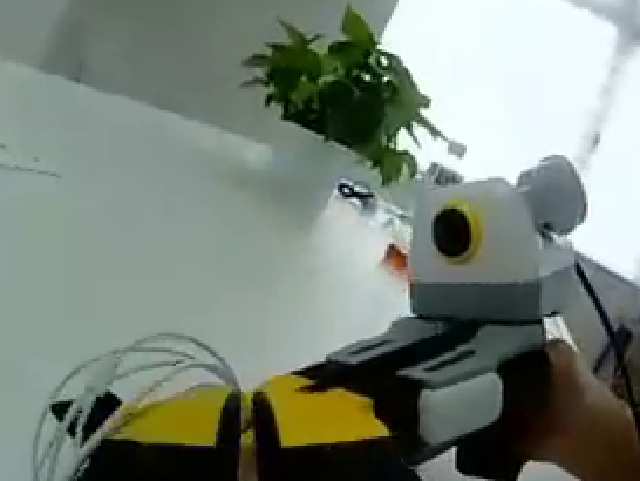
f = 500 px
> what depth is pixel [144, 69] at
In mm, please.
Around 2584 mm.
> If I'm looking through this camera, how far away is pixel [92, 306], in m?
0.254 m or so.
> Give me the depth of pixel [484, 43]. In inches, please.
80.2 in from the camera.
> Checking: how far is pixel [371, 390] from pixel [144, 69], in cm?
About 281.7 cm, straight-line.
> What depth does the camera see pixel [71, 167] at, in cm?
Approximately 44.5 cm.
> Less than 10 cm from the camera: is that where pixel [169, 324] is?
No
